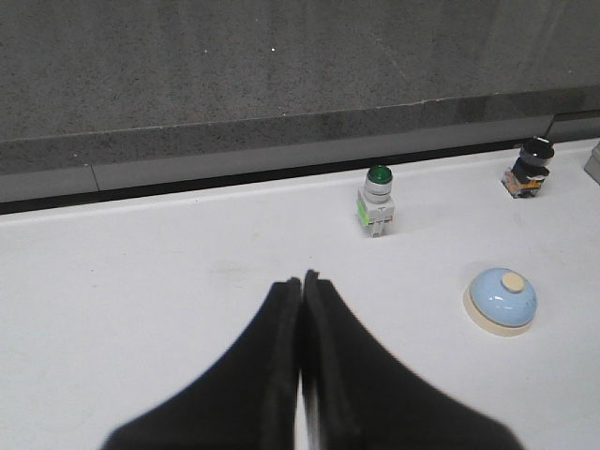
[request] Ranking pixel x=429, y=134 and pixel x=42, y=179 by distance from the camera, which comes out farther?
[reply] Pixel x=429, y=134.
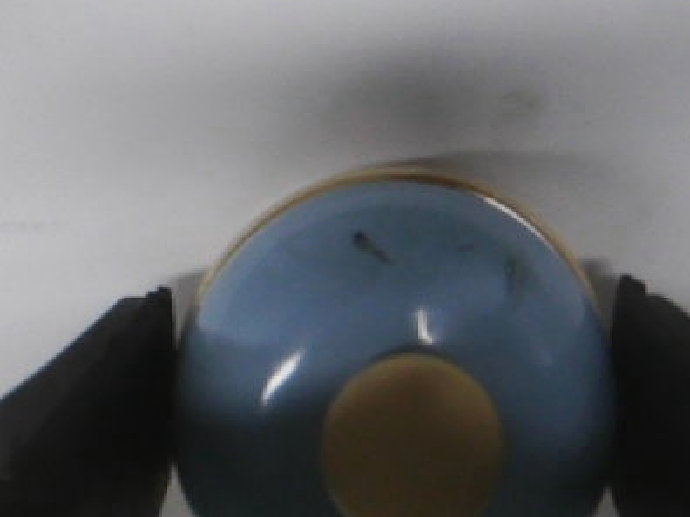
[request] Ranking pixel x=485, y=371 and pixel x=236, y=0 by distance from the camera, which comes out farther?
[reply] Pixel x=236, y=0.
